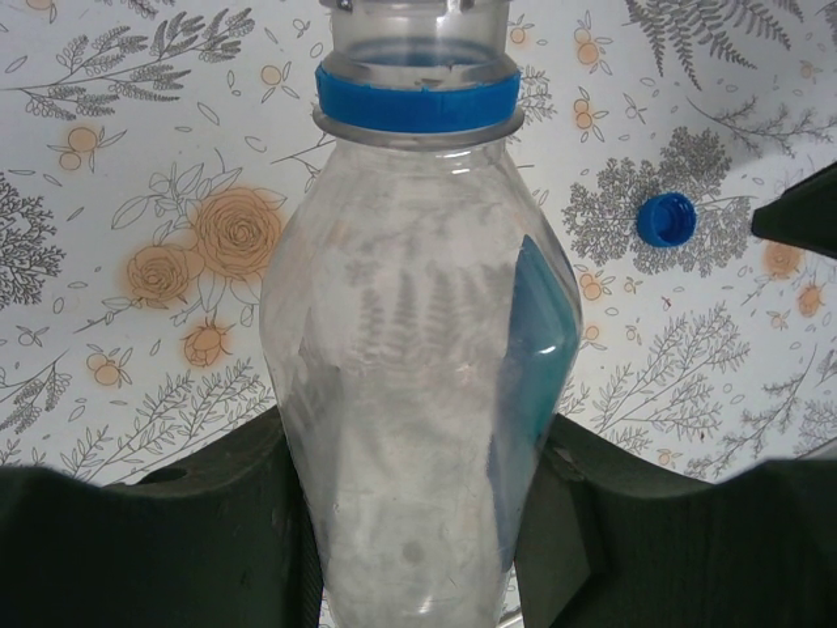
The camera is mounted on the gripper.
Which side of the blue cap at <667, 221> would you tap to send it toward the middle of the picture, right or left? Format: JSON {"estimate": "right"}
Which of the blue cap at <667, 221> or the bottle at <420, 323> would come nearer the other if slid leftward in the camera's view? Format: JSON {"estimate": "the blue cap"}
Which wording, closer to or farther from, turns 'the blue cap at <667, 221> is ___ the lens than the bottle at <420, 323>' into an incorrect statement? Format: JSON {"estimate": "closer to"}
